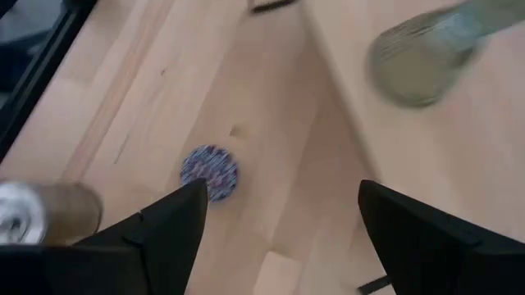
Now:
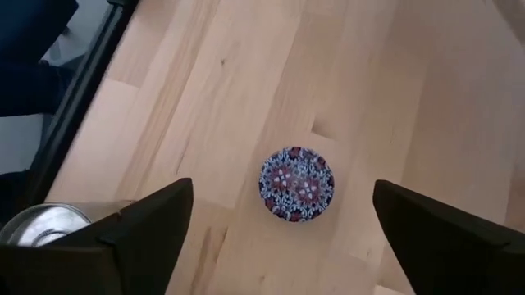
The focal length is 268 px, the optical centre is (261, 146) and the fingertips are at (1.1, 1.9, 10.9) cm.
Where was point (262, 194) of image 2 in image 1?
[183, 180]
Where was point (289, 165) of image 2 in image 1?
[205, 159]
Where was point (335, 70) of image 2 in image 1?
[252, 88]
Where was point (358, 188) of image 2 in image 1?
[262, 180]
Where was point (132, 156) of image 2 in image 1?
[79, 143]
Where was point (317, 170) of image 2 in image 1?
[226, 163]
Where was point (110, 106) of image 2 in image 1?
[59, 101]
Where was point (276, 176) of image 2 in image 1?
[194, 166]
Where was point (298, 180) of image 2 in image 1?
[211, 170]
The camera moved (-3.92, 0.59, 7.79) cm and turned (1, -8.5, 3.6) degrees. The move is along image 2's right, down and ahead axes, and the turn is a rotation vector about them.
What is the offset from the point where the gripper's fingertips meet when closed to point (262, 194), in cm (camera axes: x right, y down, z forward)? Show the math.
Match in image 1: (183, 180)
Lens distortion: small
Corrected for the turn = (183, 180) rotated by (-1, 8.5, -3.6) degrees = (227, 187)
Disparity in x = 227 - 262 = -35 px
Pixels from centre = 227 - 261 = -34 px
Depth = (focal length * move right - pixels from centre * move ahead) / disparity = (268 * (-3.92) - (-34) * 7.79) / (-35) = (-1050.56 - (-264.86)) / (-35) = -785.7 / (-35) = 22.4 cm
Right of the camera = (x - centre x) * depth / focal length = (262 - 261) * 22.4 / 268 = 0.1 cm
Down from the camera = (y - centre y) * depth / focal length = (194 - 146) * 22.4 / 268 = 4.0 cm
Offset = (right, down, depth) - fingertips = (0.1, 4.0, 22.4) - (1.1, 1.9, 10.9) = (-1.0, 2.1, 11.5) cm
Between the fingers? no
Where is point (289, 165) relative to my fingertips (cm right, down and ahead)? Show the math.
Match in image 1: (205, 159)
Lens distortion: small
Corrected for the turn = (205, 159) rotated by (-1, 8.5, -3.6) degrees = (247, 166)
Disparity in x = 247 - 289 = -42 px
Pixels from centre = 247 - 261 = -14 px
Depth = (focal length * move right - pixels from centre * move ahead) / disparity = (268 * (-3.92) - (-14) * 7.79) / (-42) = (-1050.56 - (-109.06)) / (-42) = -941.5 / (-42) = 22.4 cm
Right of the camera = (x - centre x) * depth / focal length = (289 - 261) * 22.4 / 268 = 2.3 cm
Down from the camera = (y - centre y) * depth / focal length = (165 - 146) * 22.4 / 268 = 1.6 cm
Offset = (right, down, depth) - fingertips = (2.3, 1.6, 22.4) - (1.1, 1.9, 10.9) = (1.2, -0.3, 11.5) cm
Between the fingers? no
